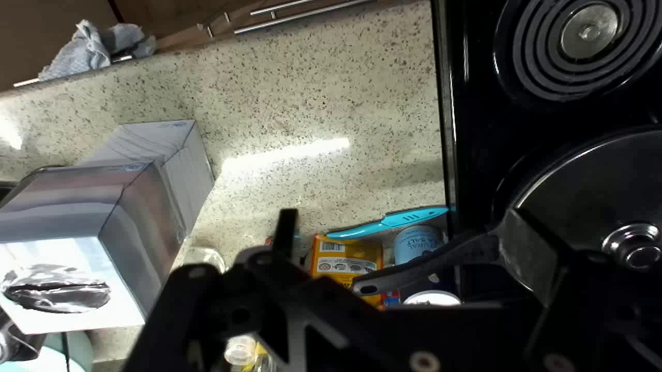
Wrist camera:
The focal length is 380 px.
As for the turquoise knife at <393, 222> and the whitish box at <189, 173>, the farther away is the turquoise knife.
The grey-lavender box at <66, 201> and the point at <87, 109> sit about 23 cm from each other.
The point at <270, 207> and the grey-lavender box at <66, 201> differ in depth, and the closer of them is the grey-lavender box at <66, 201>.
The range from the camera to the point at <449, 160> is 51 cm.
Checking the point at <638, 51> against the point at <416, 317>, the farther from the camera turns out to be the point at <638, 51>.
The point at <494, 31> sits 40 cm from the camera.
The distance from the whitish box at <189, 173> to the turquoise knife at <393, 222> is 32 cm.
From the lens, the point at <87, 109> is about 52 cm away.
